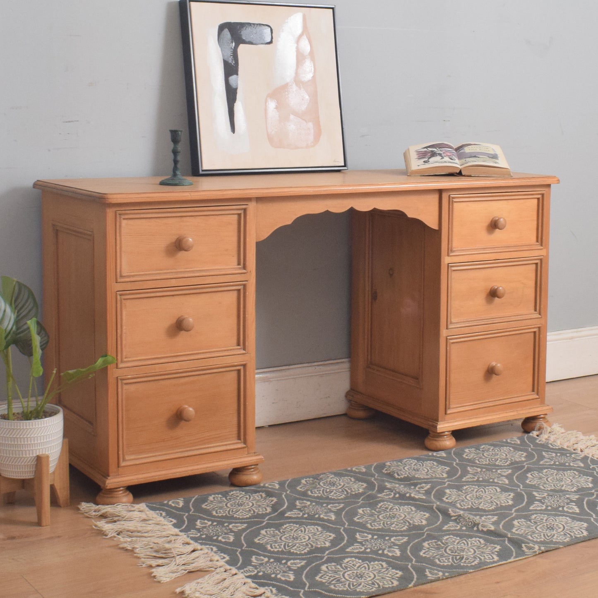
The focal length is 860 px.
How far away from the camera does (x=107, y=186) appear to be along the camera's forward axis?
214 centimetres

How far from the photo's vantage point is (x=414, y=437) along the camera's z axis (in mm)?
2713

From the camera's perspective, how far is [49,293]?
236cm

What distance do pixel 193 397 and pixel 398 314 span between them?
0.81m

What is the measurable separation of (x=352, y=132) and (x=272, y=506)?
1.31 m

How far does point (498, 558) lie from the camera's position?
73.2 inches

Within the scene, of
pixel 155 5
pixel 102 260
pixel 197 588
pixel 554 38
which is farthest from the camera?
pixel 554 38

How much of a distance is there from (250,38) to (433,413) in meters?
1.25

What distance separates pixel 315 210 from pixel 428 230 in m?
0.43

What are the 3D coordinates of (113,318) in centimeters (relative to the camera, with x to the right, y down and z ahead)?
(-44, 4, 203)

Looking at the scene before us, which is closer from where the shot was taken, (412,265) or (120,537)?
(120,537)

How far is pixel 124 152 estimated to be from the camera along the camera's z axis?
8.18 feet

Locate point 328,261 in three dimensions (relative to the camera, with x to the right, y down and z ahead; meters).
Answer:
(0.10, -0.13, 2.88)

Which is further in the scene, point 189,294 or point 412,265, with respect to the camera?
point 412,265

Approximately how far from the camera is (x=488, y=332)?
2617mm

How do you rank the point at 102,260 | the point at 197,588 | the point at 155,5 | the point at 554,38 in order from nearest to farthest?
1. the point at 197,588
2. the point at 102,260
3. the point at 155,5
4. the point at 554,38

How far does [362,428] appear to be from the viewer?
2805mm

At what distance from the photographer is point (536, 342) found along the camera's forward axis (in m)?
2.72

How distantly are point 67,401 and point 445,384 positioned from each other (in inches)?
42.9

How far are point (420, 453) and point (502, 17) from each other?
5.23 ft

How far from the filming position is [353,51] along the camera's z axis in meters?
2.80

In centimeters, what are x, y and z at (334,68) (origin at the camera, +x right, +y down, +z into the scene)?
(11, -73, 272)

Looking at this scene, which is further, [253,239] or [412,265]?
[412,265]
